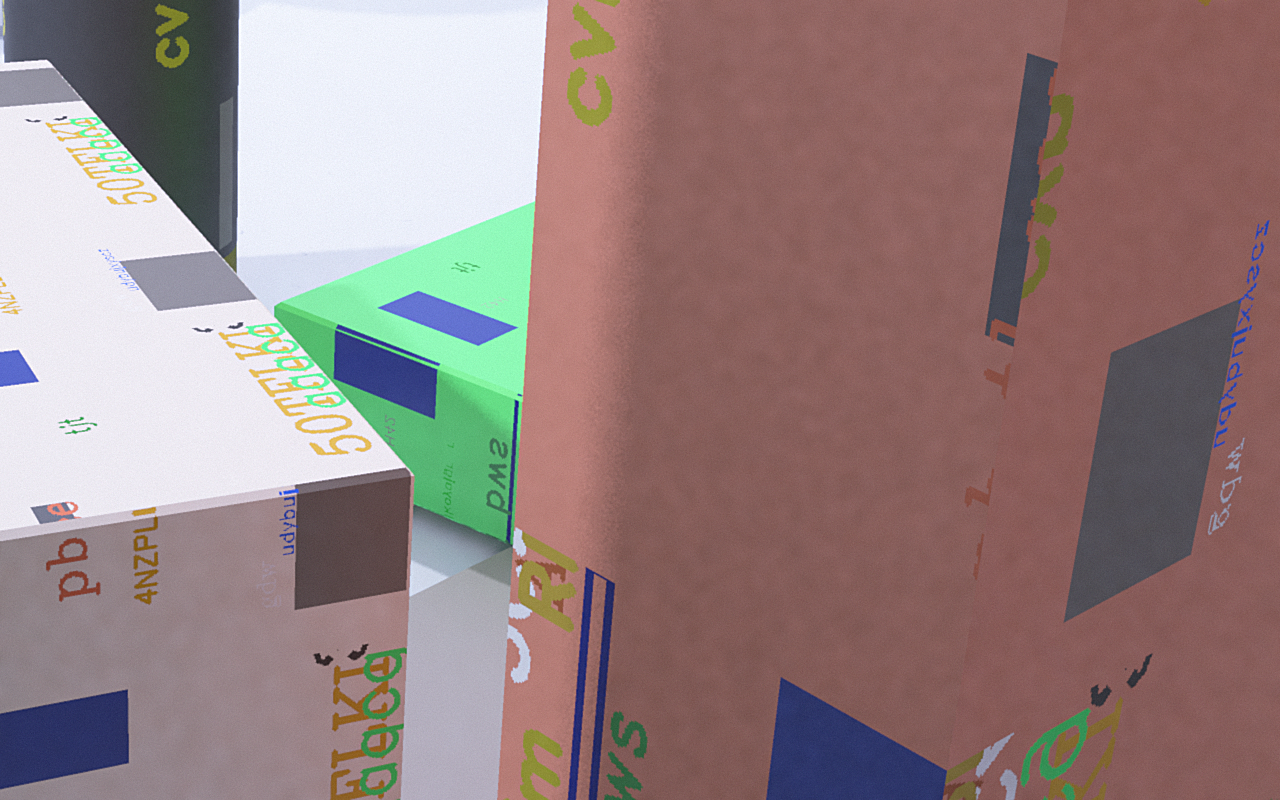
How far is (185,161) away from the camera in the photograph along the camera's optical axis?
45.0cm

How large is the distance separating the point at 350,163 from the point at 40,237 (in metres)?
0.247

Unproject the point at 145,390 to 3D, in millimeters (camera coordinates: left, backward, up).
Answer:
(57, -281, 1)

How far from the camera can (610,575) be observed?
230 mm

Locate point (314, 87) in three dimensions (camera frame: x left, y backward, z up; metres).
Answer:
(0.082, -0.613, 0.079)

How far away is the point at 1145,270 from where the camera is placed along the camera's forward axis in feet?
0.653

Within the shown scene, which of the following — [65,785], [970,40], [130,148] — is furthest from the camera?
[130,148]

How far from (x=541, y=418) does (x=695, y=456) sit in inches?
0.80

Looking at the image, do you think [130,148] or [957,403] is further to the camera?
[130,148]

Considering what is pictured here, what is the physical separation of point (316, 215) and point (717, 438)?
33.1 centimetres

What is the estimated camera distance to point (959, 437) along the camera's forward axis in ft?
0.639

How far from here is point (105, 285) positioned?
30.7 cm

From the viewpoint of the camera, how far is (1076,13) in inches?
7.01

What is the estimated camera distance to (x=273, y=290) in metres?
0.493

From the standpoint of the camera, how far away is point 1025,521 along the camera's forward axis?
0.655ft

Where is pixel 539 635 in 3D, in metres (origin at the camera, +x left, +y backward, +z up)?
(0.010, -0.240, -0.023)

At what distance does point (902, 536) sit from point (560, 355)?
42 mm

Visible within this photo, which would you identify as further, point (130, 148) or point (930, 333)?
point (130, 148)

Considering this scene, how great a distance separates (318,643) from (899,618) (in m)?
0.089

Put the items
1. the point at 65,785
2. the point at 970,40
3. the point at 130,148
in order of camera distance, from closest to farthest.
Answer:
1. the point at 970,40
2. the point at 65,785
3. the point at 130,148

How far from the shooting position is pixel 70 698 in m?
0.260

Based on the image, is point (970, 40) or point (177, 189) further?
point (177, 189)

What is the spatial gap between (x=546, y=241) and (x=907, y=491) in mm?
45
